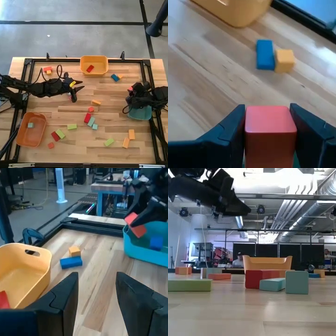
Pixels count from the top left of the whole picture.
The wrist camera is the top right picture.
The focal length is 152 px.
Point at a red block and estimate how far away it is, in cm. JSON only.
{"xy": [269, 127], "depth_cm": 8.5}
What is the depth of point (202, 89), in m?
0.240
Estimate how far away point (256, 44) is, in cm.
29.3
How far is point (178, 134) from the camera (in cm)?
20.4
